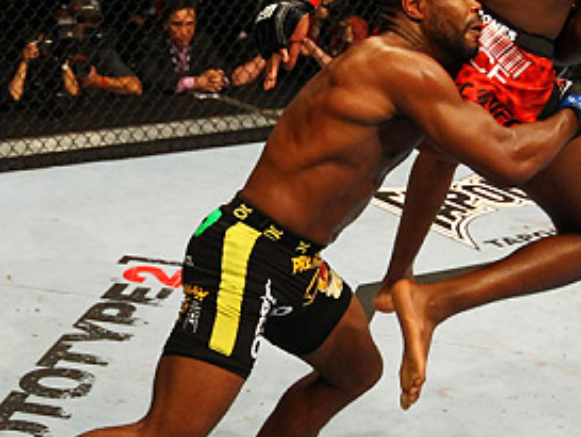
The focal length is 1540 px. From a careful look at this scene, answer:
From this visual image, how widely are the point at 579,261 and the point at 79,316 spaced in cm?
156

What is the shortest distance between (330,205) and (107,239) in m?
2.22

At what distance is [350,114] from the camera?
115 inches

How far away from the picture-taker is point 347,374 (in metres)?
3.27

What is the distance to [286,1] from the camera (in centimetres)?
311

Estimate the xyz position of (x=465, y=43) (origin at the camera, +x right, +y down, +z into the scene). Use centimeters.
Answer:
(34, -34, 304)

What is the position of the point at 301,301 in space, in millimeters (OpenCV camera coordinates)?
(21, 164, 3068)

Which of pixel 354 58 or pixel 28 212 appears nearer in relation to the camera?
pixel 354 58

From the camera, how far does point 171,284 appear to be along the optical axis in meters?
4.80

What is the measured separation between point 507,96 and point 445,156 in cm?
53

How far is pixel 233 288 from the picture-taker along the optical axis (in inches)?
118

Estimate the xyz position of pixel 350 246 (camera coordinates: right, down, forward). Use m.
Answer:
(0.20, 0.09, 5.20)

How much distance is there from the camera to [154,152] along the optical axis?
241 inches

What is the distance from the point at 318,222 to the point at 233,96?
3891mm

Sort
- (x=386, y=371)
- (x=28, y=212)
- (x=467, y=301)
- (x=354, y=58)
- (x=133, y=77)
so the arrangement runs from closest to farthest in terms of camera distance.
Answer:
(x=354, y=58) < (x=467, y=301) < (x=386, y=371) < (x=28, y=212) < (x=133, y=77)

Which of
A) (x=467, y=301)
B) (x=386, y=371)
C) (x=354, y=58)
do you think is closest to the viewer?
(x=354, y=58)

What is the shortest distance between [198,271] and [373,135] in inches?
17.1

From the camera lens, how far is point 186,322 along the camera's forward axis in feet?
9.82

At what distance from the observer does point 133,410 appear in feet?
13.1

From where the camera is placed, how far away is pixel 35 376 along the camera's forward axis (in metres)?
4.15

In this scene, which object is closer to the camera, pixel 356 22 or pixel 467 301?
pixel 467 301

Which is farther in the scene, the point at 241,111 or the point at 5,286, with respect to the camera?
the point at 241,111

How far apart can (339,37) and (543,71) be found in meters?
3.34
